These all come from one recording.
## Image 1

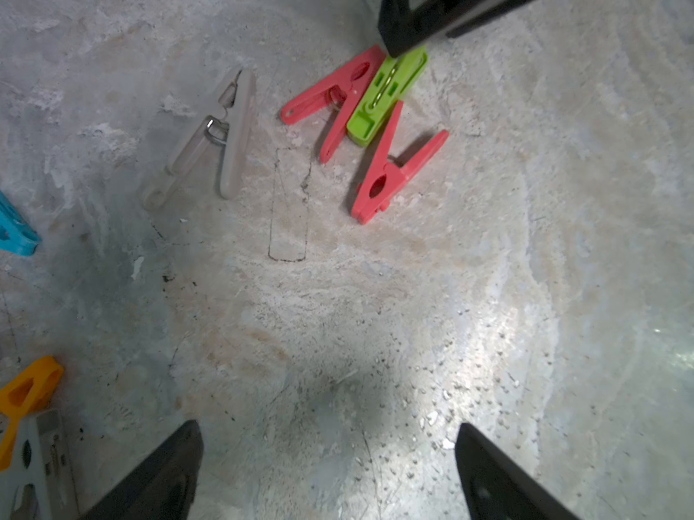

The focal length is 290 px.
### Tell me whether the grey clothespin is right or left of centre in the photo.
left

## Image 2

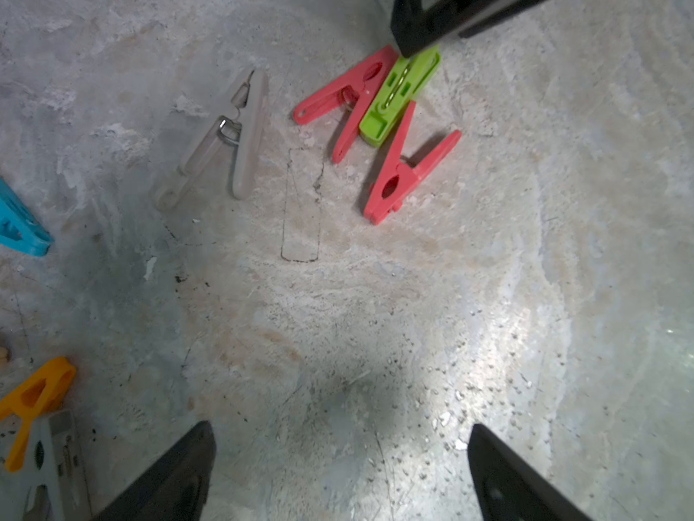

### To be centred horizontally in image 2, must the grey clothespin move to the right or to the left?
right

